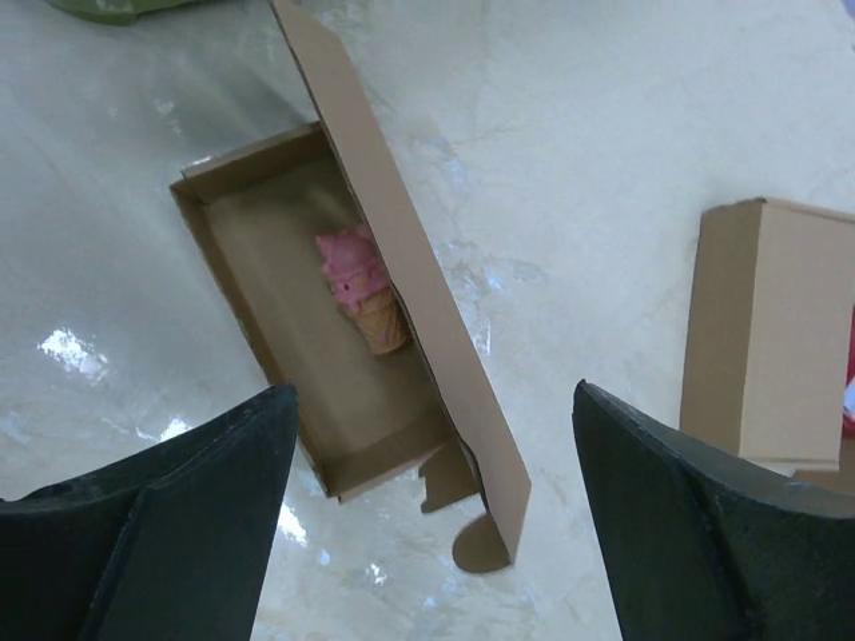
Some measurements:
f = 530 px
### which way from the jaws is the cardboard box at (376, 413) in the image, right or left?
Left

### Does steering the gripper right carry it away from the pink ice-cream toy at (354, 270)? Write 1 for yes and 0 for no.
1

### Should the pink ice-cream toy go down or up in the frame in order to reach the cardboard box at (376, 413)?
Down

